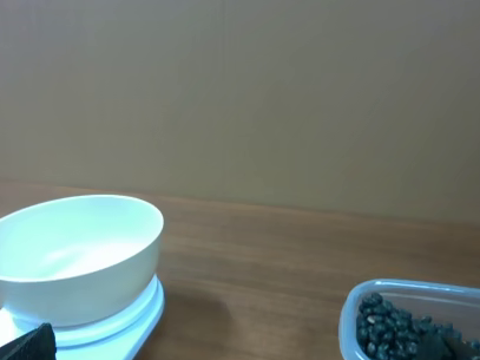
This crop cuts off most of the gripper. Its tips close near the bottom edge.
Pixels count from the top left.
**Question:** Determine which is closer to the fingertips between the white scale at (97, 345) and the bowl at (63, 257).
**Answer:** white scale

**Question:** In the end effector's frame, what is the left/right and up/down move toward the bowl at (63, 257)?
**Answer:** 19.1 cm to the left, 14.3 cm down

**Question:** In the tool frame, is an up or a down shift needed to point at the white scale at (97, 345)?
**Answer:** down

